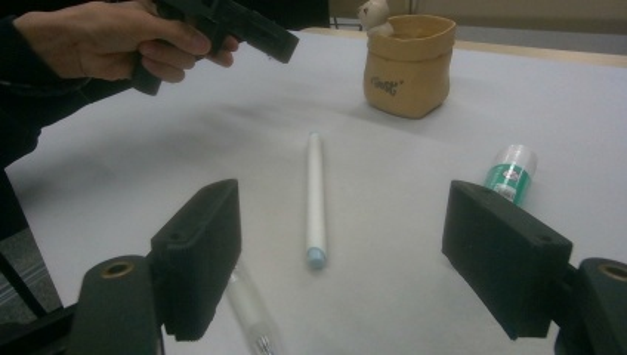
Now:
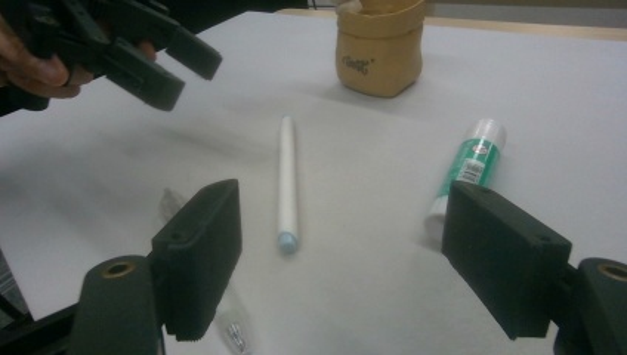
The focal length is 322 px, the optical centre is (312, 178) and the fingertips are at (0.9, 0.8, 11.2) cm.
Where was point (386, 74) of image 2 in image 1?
[414, 96]
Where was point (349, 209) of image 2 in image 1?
[377, 227]
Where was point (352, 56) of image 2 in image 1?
[381, 78]
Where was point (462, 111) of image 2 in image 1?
[489, 135]
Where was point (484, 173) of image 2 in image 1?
[515, 199]
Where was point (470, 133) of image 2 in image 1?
[500, 159]
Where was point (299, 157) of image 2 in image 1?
[327, 174]
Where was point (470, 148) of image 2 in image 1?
[501, 173]
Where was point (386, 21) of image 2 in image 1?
[417, 45]
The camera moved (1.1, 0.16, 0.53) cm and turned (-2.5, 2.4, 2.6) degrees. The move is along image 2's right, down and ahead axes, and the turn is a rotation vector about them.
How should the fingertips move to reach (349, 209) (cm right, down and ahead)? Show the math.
Same point in image 1: (377, 227)
Lens distortion: small
Corrected for the turn = (377, 227) rotated by (2.5, -2.4, -2.6) degrees = (365, 210)
Parallax in x = 365 - 349 = 16 px
Pixels from centre = 365 - 312 = 53 px
Depth = (focal length * move right - pixels from centre * move ahead) / parallax = (322 * 1.1 - 53 * 0.53) / 16 = (354.2 - 28.09) / 16 = 326.11 / 16 = 20.4 cm
Right of the camera = (x - centre x) * depth / focal length = (349 - 312) * 20.4 / 322 = 2.3 cm
Down from the camera = (y - centre y) * depth / focal length = (209 - 178) * 20.4 / 322 = 2.0 cm
Offset = (right, down, depth) - fingertips = (2.3, 2.0, 20.4) - (0.9, 0.8, 11.2) = (1.4, 1.2, 9.2) cm
Between the fingers? no
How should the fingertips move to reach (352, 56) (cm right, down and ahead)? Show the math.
Same point in image 1: (381, 78)
Lens distortion: small
Corrected for the turn = (381, 78) rotated by (2.5, -2.4, -2.6) degrees = (363, 60)
Parallax in x = 363 - 352 = 11 px
Pixels from centre = 363 - 312 = 51 px
Depth = (focal length * move right - pixels from centre * move ahead) / parallax = (322 * 1.1 - 51 * 0.53) / 11 = (354.2 - 27.03) / 11 = 327.17 / 11 = 29.7 cm
Right of the camera = (x - centre x) * depth / focal length = (352 - 312) * 29.7 / 322 = 3.7 cm
Down from the camera = (y - centre y) * depth / focal length = (56 - 178) * 29.7 / 322 = -11.3 cm
Offset = (right, down, depth) - fingertips = (3.7, -11.3, 29.7) - (0.9, 0.8, 11.2) = (2.8, -12.1, 18.5) cm
Between the fingers? no
